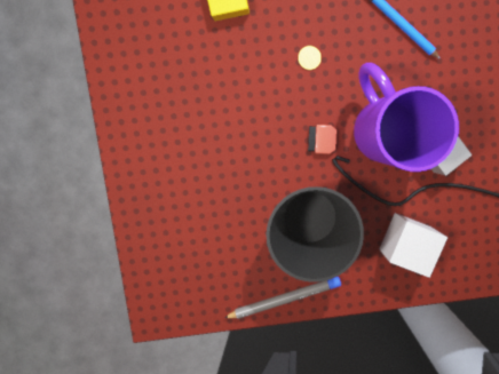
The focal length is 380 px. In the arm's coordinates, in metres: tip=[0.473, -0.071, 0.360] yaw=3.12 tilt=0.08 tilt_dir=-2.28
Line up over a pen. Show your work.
Pen: at (402, 23)
Spot straight below the gripper: (318, 207)
Gap right in the image ~ 0.088 m
Gap up in the image ~ 0.199 m
Image right, in the arm's axes = (cos(yaw), sin(yaw)) = (cos(3.12), sin(3.12)) = (-1.000, 0.022)
Image up, in the arm's axes = (-sin(yaw), cos(yaw)) = (-0.022, -1.000)
Move = gap right * image right + gap up * image up = 0.088 * (-1.000, 0.022) + 0.199 * (-0.022, -1.000) = (-0.092, -0.197) m
New position = tip + move = (0.473, -0.071) + (-0.092, -0.197) = (0.381, -0.268) m
Length of the move = sqrt((-0.092)**2 + (-0.197)**2) = 0.217 m
Lined up before moving (within 0.02 m)? 0.217 >= 0.02, so no
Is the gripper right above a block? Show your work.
Block: at (412, 245)
Spot straight below the gripper: (318, 207)
Gap right in the image ~ 0.095 m
Gap up in the image ~ -0.033 m
Image right, in the arm's axes = (cos(yaw), sin(yaw)) = (cos(3.12), sin(3.12)) = (-1.000, 0.022)
Image up, in the arm's axes = (-sin(yaw), cos(yaw)) = (-0.022, -1.000)
Move = gap right * image right + gap up * image up = 0.095 * (-1.000, 0.022) + (-0.033) * (-0.022, -1.000) = (-0.094, 0.035) m
New position = tip + move = (0.473, -0.071) + (-0.094, 0.035) = (0.379, -0.036) m
Length of the move = sqrt((-0.094)**2 + 0.035**2) = 0.100 m
Lined up (within 0.02 m)? 0.100 >= 0.02, so no
